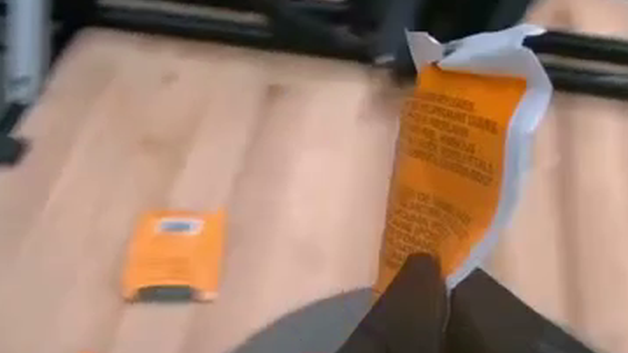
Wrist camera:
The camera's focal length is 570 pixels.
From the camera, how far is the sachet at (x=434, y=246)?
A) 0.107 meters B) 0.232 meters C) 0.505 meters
A) 0.107 meters
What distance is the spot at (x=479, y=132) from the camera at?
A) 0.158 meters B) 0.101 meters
B) 0.101 meters
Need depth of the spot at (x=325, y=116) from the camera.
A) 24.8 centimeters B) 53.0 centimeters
B) 53.0 centimeters
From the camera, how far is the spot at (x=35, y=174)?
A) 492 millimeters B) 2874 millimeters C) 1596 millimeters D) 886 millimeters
A) 492 millimeters
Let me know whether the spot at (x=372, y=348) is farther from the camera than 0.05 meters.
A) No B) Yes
B) Yes
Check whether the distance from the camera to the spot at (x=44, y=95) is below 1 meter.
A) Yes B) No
A) Yes
